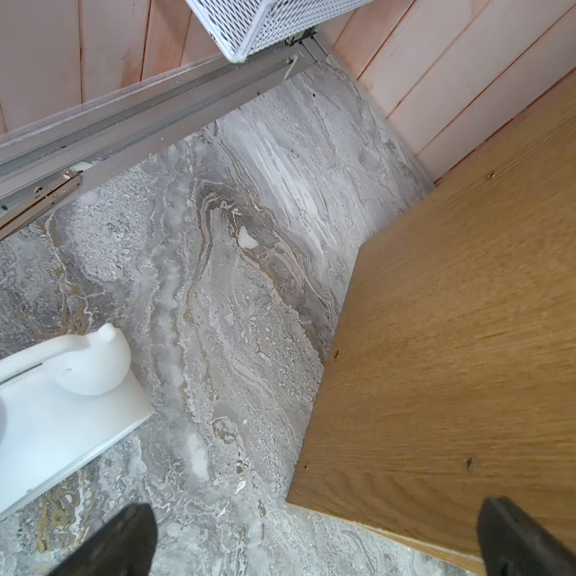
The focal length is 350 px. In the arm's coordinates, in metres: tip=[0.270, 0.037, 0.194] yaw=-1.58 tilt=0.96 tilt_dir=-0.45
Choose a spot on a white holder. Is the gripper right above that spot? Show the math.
White holder: at (1, 434)
Where the gripper would land: (181, 478)
Error right in the picture: about -0.088 m
Error up in the picture: about 0.021 m
Picture right, in the arm's axes = (cos(yaw), sin(yaw)) = (cos(-1.58), sin(-1.58)) = (-0.009, -1.000)
Picture up, in the arm's axes = (-sin(yaw), cos(yaw)) = (1.000, -0.009)
Move = error right * picture right + error up * picture up = -0.088 * (-0.009, -1.000) + 0.021 * (1.000, -0.009) = (0.022, 0.088) m
Goal = tip + move = (0.270, 0.037) + (0.022, 0.088) = (0.292, 0.125) m
Distance to move = sqrt(0.022^2 + 0.088^2) = 0.091 m
Lined up (within 0.02 m)? 0.091 >= 0.02, so no
